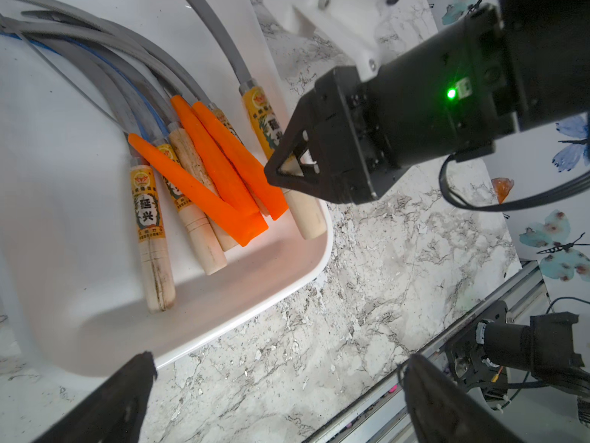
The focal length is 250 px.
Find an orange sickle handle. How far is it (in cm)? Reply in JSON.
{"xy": [249, 166], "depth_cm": 27.3}
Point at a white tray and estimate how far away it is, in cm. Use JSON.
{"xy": [42, 156], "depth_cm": 22.4}
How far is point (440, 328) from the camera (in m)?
0.41
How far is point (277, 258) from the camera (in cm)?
30.1
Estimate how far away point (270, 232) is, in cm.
31.2
